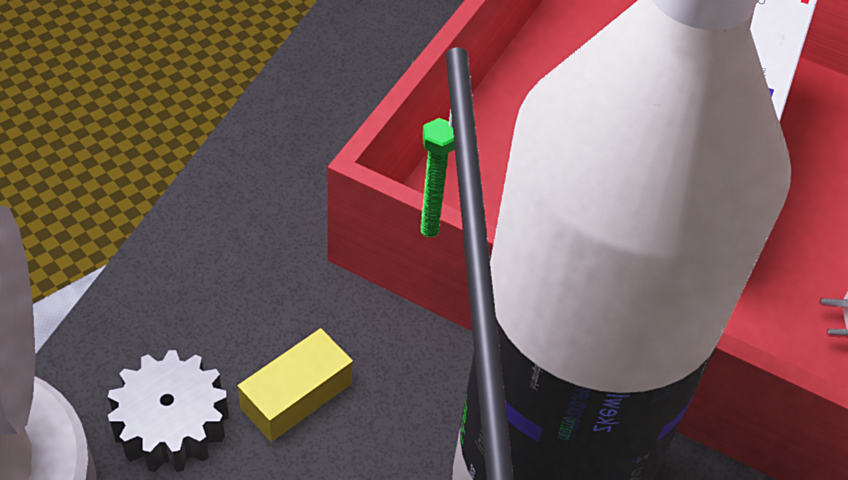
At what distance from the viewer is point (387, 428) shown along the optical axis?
1.876 feet

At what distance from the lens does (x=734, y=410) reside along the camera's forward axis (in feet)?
1.795

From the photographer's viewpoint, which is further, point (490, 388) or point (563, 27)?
point (563, 27)

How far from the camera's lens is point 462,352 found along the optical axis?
1.973 ft

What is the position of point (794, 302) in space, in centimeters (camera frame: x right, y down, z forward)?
(19.7, 3.3, 63.1)

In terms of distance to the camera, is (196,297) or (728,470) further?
(196,297)

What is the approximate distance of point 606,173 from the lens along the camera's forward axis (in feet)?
1.134

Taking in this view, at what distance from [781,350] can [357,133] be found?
244mm

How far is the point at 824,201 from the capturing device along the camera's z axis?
0.677 meters

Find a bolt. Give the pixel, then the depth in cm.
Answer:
[436,173], 29.1 cm

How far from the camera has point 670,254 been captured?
350mm

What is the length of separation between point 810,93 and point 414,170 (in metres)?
0.256

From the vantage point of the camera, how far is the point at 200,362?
0.565 metres

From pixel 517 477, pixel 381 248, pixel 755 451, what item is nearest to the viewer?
pixel 517 477

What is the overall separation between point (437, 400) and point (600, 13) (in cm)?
30.7

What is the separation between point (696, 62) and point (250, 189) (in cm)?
37.4

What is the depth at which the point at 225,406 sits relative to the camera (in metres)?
0.560

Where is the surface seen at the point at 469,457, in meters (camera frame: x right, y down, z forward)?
(0.019, 0.093, 0.508)
